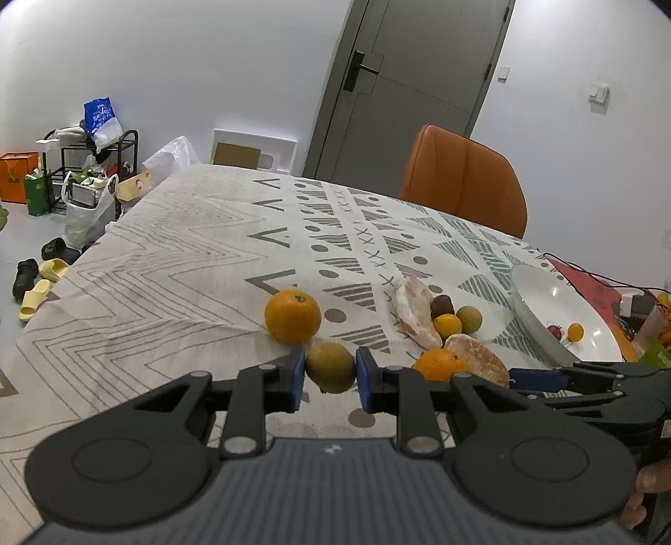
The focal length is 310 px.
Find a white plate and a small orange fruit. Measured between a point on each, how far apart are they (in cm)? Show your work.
White plate: at (544, 301), depth ≈ 37.5 cm
Small orange fruit: at (292, 313), depth ≈ 20.6 cm
Gap in the image plane ≈ 33.2 cm
Depth gap = 37.5 - 20.6 = 16.9 cm
Distance = sqrt(gap in the image plane^2 + depth gap^2) = sqrt(33.2^2 + 16.9^2) = 37.3 cm
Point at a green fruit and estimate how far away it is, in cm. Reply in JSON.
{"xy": [469, 315], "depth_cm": 27.9}
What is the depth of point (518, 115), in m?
1.208
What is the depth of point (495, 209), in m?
0.853
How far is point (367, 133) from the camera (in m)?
1.591
